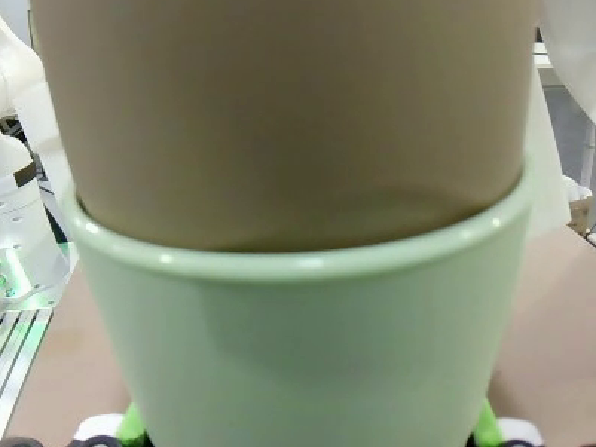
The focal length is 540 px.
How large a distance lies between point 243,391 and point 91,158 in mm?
37

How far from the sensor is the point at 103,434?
0.100m

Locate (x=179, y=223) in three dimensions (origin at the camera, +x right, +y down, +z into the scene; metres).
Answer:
(-0.014, 0.000, 0.063)

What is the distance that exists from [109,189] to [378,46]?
0.037 m

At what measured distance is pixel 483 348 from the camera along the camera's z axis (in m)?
0.081

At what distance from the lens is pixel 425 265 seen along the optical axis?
6.4cm

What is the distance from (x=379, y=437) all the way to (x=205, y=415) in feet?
0.086

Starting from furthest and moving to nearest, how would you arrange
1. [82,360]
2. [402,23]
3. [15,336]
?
1. [15,336]
2. [82,360]
3. [402,23]

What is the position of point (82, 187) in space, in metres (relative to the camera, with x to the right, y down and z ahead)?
(-0.030, -0.005, 0.071)

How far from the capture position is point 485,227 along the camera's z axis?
6.7cm

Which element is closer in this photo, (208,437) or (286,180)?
(286,180)

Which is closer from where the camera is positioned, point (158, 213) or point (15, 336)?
point (158, 213)

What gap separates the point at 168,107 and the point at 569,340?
391mm

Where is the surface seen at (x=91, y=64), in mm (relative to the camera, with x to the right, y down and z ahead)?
(-24, -18, 58)

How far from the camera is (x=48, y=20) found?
0.059 metres

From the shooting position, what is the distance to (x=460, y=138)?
2.42 inches

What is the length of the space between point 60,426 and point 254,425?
39.2 centimetres

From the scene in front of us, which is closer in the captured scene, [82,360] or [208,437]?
[208,437]

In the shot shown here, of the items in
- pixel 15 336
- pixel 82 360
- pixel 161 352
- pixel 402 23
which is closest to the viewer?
pixel 402 23

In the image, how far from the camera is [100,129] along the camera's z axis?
0.062 metres

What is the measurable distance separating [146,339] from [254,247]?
24 mm

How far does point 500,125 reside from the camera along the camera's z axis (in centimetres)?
6.5

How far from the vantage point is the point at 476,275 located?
69 millimetres
